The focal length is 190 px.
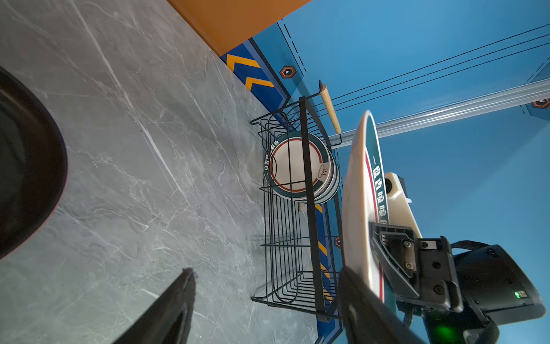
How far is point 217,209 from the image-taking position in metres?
0.36

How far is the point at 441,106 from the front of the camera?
701 millimetres

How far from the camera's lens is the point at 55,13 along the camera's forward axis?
0.20 metres

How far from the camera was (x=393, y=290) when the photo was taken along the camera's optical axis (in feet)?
0.63

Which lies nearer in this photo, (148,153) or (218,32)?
(148,153)

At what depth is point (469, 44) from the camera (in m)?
0.48

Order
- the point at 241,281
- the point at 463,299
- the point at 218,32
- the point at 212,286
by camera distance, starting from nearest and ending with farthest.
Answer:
the point at 463,299 → the point at 212,286 → the point at 241,281 → the point at 218,32

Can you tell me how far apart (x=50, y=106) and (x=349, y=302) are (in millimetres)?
289

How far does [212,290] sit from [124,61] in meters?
0.34

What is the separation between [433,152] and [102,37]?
95.4 cm

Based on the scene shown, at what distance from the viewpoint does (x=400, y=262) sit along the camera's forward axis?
0.20m

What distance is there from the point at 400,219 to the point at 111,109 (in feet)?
1.24

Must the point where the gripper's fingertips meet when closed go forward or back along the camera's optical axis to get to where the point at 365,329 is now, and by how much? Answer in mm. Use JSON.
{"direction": "back", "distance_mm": 22}

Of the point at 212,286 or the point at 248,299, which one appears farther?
the point at 248,299

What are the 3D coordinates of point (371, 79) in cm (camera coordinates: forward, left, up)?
(57.7, -31.2, 25.0)

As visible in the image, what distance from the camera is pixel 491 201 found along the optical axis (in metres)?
0.61

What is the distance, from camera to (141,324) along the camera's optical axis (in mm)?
62

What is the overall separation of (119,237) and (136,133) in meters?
0.12

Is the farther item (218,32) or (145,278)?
(218,32)

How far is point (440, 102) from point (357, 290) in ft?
2.86

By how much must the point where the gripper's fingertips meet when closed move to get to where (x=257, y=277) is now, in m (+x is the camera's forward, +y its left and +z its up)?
(0.337, 0.023, -0.177)

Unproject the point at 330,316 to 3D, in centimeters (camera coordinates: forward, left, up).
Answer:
(31.9, -10.4, -22.9)

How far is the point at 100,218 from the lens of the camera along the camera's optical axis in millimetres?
206

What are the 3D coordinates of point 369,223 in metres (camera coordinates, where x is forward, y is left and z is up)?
(0.180, -0.095, -0.048)

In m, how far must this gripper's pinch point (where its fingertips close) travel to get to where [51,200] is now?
0.18

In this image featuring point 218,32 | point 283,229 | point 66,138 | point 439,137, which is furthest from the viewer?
point 439,137

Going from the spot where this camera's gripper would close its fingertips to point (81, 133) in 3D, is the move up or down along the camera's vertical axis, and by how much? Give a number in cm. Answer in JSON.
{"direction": "up", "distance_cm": 8.6}
